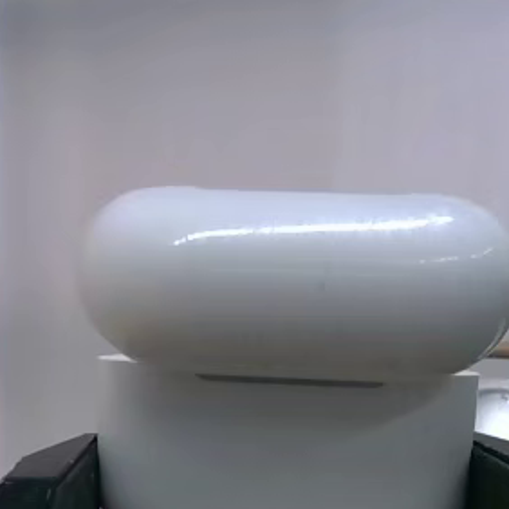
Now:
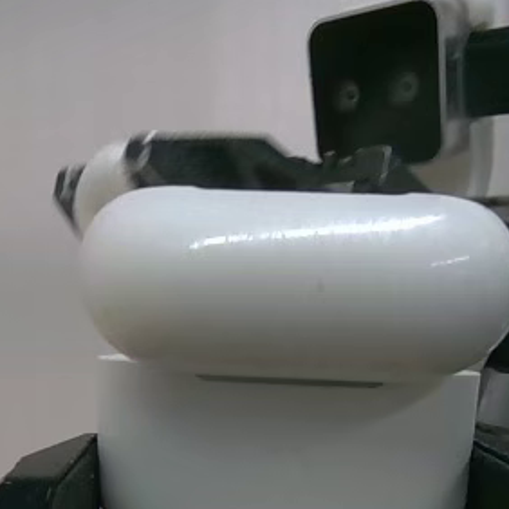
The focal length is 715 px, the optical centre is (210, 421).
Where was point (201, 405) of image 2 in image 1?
moved
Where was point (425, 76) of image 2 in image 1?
moved
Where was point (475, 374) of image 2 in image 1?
on the gripper
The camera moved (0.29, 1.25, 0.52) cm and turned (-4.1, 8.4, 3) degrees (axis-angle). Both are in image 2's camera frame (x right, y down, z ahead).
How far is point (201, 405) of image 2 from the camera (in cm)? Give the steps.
In image 1: it moved, so can't triangulate
Depth by eye: about 9.2 cm
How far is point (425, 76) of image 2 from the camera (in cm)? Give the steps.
In image 1: it moved, so can't triangulate
Depth by eye: about 18.6 cm
